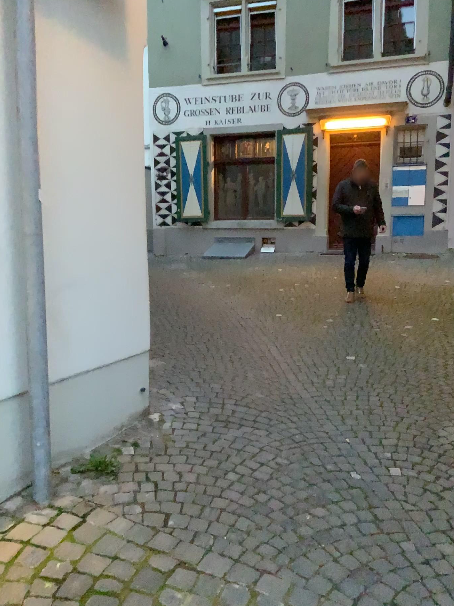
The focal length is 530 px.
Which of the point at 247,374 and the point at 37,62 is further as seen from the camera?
the point at 247,374

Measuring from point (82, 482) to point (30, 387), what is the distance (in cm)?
51

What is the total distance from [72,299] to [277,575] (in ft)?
4.79

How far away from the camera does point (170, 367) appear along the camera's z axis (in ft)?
13.1

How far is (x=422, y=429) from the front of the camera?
306 cm

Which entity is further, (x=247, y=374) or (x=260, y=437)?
(x=247, y=374)

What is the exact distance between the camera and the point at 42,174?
7.35ft

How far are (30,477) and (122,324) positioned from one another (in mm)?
932

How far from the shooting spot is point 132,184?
279 centimetres

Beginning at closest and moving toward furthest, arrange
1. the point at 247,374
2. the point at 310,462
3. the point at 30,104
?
the point at 30,104
the point at 310,462
the point at 247,374

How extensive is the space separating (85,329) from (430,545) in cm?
176

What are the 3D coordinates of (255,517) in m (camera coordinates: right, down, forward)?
(0.12, 0.87, 2.17)

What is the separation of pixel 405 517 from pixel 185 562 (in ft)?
3.18

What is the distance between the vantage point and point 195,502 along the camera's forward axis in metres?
2.24

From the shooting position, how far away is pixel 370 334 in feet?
16.2

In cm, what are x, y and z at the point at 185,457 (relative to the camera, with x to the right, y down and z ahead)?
(-21, 76, 264)

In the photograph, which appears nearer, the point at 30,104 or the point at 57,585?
the point at 57,585

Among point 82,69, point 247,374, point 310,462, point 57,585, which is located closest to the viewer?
point 57,585

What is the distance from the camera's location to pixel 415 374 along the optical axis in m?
3.92

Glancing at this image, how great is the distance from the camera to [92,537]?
1975 millimetres

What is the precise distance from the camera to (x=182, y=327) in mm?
5001

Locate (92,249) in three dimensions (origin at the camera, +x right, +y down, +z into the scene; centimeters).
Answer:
(-66, -26, 260)

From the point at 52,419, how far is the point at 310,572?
4.24 ft
